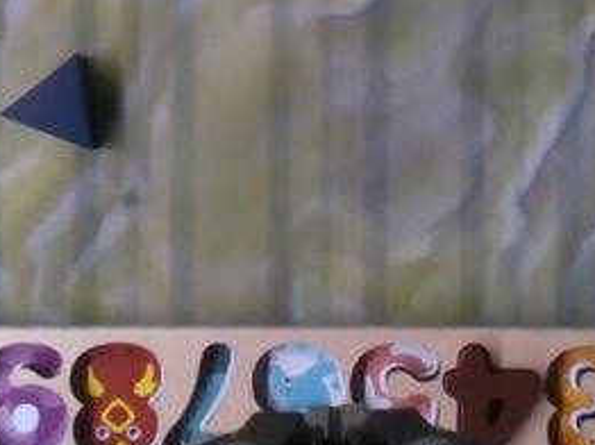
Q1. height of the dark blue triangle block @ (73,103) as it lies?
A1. 1.6 cm

